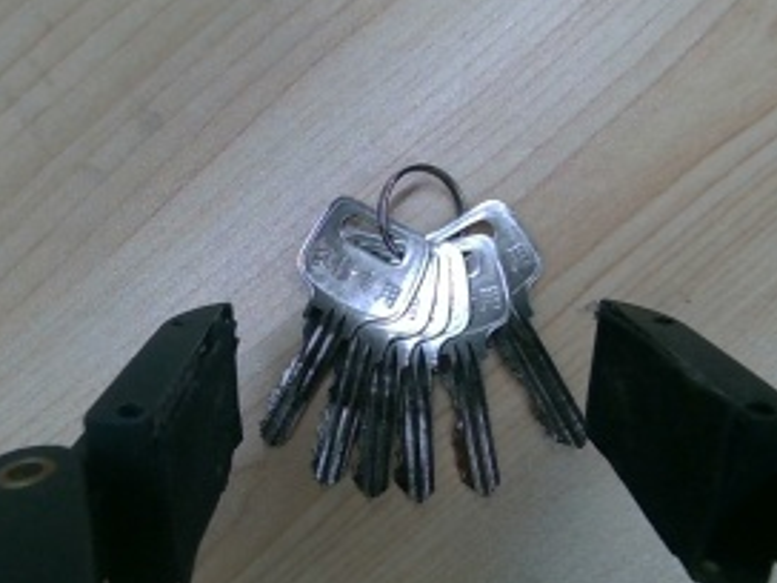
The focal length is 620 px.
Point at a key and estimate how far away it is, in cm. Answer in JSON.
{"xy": [361, 287], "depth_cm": 12.4}
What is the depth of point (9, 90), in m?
0.132
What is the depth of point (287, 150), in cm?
13.0
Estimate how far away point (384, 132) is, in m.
0.129
